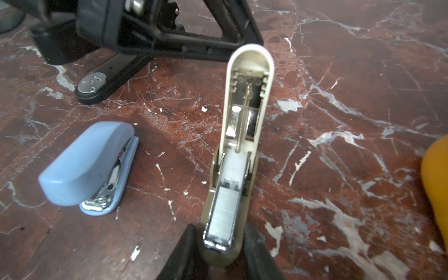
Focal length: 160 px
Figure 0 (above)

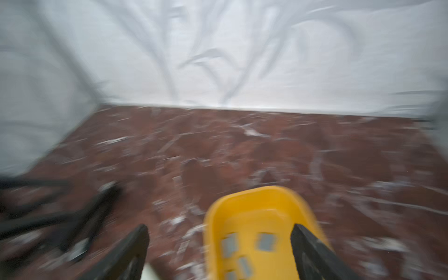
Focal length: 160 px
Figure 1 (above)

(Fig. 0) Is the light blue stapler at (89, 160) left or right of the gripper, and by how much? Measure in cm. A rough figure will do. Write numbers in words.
Left by eight centimetres.
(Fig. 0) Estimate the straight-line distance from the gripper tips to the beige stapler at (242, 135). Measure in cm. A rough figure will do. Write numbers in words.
Six centimetres.
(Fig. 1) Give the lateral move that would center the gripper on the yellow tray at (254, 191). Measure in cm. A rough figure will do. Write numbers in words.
Right by seven centimetres.
